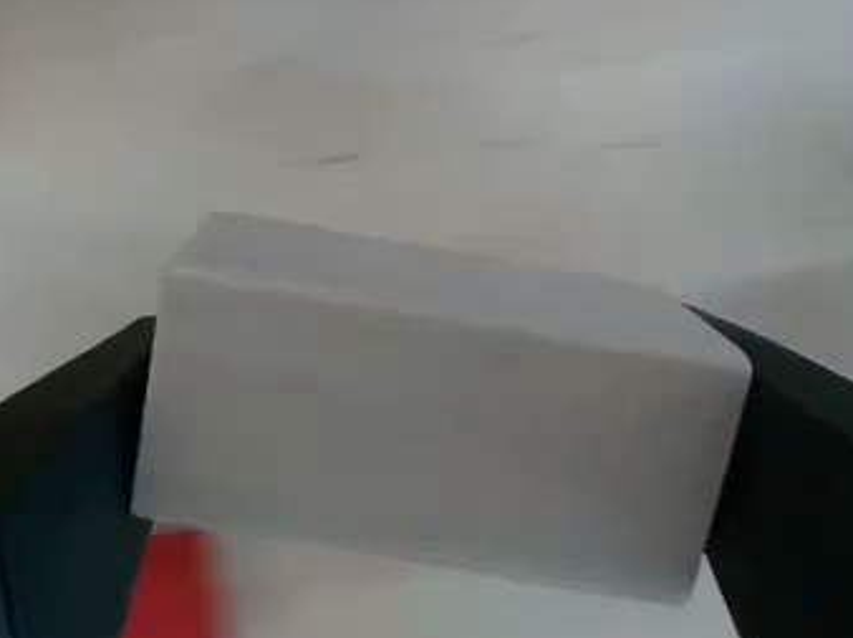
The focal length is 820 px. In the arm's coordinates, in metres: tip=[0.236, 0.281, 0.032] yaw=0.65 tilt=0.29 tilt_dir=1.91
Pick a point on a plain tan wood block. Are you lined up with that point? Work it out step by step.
Plain tan wood block: pixel (430, 407)
Going straight down, the gripper lands at: (401, 353)
Offset right in the image ≈ -0.002 m
Offset up in the image ≈ 0.002 m
Image right, in the arm's axes = (cos(yaw), sin(yaw)) = (cos(0.65), sin(0.65)) = (0.796, 0.605)
Image up, in the arm's axes = (-sin(yaw), cos(yaw)) = (-0.605, 0.796)
Move = offset right × image right + offset up × image up = -0.002 × (0.796, 0.605) + 0.002 × (-0.605, 0.796) = (-0.003, 0.000) m
Target = tip + move = (0.236, 0.281) + (-0.003, 0.000) = (0.233, 0.281) m
Length of the move = √((-0.003)² + 0.000²) = 0.003 m
Lined up (within 0.02 m)? 0.003 < 0.02, so yes
